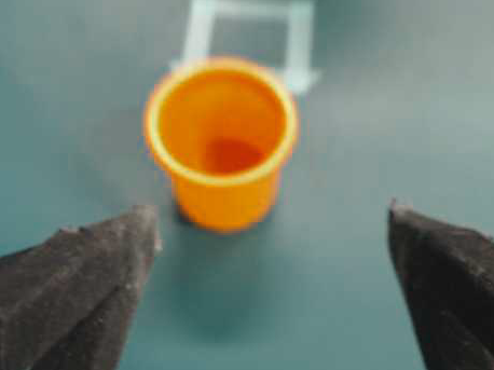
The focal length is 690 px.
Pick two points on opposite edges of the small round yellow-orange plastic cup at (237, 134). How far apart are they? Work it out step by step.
True size ≈ 5.6 cm
Opposite edges: (166, 172), (293, 106)
Size in pixels = sqrt((293 - 166)^2 + (172 - 106)^2) = 143 px
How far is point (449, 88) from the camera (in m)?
0.353
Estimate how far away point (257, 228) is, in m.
0.311
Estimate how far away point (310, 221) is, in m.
0.315
